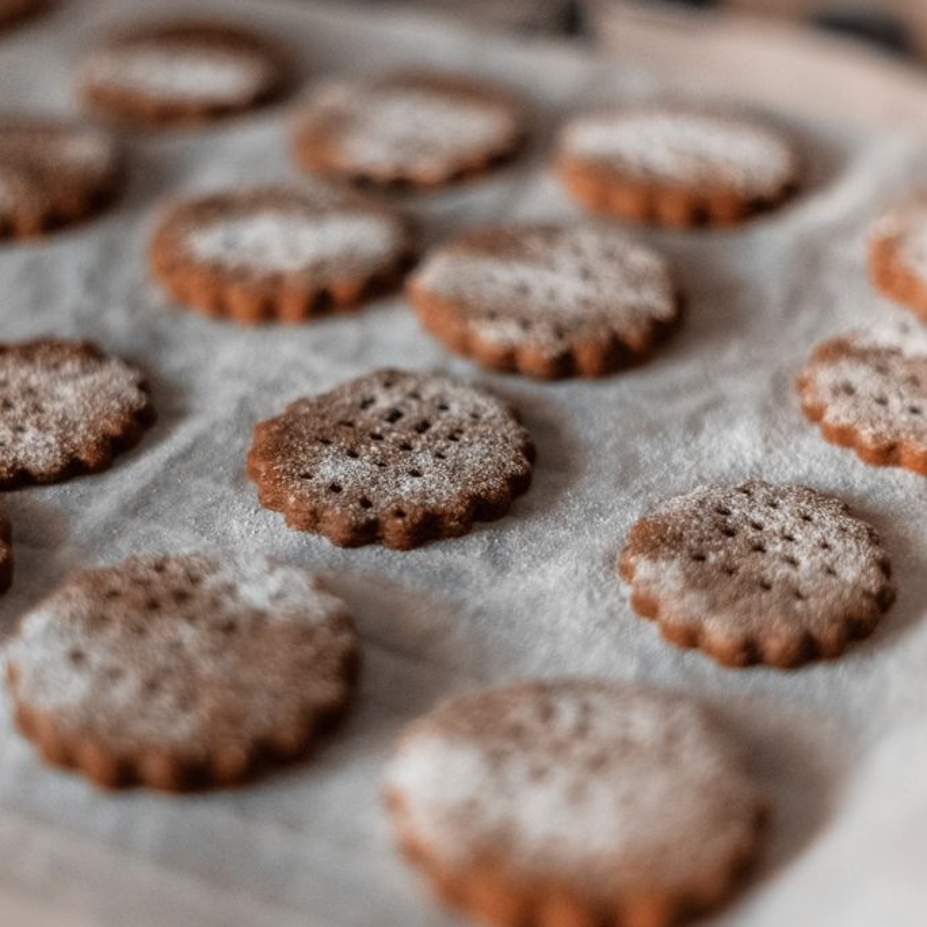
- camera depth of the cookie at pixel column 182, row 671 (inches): 16
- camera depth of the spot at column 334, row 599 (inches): 17
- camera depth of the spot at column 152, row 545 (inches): 18
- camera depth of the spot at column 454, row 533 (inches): 18
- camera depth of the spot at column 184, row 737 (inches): 16
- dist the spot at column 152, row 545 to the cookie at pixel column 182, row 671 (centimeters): 4
